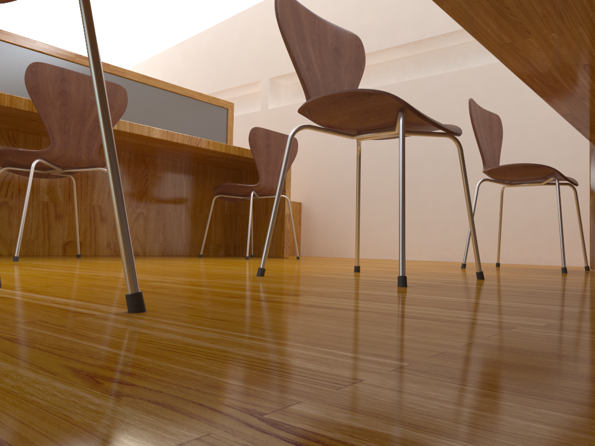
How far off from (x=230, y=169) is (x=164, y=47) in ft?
9.18

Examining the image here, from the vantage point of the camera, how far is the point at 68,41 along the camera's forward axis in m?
6.81

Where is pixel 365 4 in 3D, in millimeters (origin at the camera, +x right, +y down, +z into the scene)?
(489, -1581, 3723)

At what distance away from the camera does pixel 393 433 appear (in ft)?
0.63

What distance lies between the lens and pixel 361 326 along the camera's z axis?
458 mm

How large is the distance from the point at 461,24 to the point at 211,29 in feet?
13.4

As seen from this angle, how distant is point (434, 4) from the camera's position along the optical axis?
3.38m

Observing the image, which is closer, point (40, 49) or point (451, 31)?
point (40, 49)

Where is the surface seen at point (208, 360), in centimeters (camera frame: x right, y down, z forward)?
(-5, 8, 31)

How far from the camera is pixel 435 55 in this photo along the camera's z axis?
11.8 feet

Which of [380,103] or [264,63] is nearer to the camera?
[380,103]

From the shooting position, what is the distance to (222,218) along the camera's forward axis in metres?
3.31

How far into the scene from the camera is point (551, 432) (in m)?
0.20

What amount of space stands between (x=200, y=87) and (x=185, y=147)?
244 cm

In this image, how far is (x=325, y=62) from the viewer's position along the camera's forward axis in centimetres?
136

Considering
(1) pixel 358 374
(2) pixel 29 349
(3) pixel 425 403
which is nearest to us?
(3) pixel 425 403

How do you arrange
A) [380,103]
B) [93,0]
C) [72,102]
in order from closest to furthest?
[380,103], [72,102], [93,0]

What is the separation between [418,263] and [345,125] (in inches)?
58.0

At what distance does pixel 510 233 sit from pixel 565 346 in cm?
282

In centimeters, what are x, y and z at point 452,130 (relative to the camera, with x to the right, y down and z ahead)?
(35, -21, 117)

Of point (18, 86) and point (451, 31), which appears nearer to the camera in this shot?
point (18, 86)

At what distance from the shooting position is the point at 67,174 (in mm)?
2140

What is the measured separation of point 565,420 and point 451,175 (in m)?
3.18
